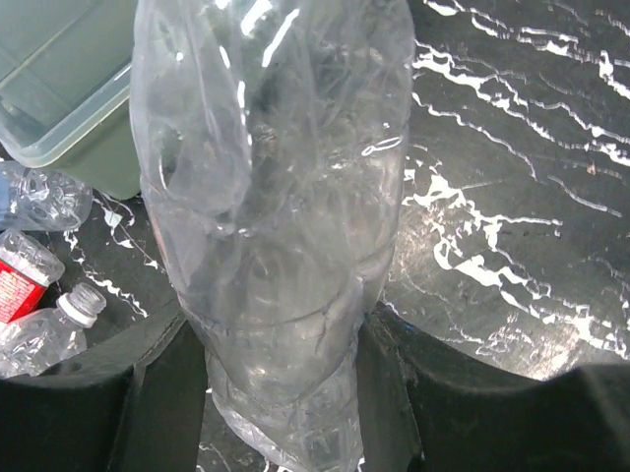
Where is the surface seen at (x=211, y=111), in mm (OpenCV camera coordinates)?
(-19, -22, 75)

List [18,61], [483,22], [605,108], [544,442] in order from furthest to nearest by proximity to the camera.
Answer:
[483,22]
[605,108]
[18,61]
[544,442]

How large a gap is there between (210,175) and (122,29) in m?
0.241

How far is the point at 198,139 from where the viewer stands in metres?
0.076

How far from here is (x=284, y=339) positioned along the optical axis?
0.094m

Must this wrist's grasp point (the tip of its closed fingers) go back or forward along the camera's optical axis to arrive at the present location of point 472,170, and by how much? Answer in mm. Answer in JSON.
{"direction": "forward", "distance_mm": 188}

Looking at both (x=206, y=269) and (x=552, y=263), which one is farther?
(x=552, y=263)

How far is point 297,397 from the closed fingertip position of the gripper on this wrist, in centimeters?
5.0

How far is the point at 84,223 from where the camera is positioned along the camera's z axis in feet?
1.221

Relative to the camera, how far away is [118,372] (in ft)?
0.224

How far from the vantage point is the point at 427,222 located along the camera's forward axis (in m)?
0.329

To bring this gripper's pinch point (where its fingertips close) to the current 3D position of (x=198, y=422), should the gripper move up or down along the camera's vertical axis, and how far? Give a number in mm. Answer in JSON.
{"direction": "down", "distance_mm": 32}

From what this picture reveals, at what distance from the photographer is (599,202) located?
12.45 inches

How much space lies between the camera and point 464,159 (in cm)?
34.0

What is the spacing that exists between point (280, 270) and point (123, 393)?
3.8 cm

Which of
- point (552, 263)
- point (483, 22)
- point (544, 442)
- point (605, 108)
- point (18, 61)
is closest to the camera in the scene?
point (544, 442)

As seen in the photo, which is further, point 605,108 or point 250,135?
point 605,108

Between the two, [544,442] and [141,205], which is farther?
[141,205]

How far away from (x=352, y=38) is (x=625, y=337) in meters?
0.304

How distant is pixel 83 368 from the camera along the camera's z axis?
7.2 centimetres

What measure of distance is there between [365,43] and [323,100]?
0.013 meters

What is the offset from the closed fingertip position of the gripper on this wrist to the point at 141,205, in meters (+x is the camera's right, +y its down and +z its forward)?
(-0.143, -0.047, 0.220)

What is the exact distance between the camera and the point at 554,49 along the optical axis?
0.358 m

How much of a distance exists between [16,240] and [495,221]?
0.378 meters

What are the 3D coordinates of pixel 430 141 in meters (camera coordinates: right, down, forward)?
(0.092, -0.076, 0.349)

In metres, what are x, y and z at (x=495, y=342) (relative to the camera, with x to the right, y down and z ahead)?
(0.123, 0.073, 0.297)

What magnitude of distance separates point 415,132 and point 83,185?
11.53 inches
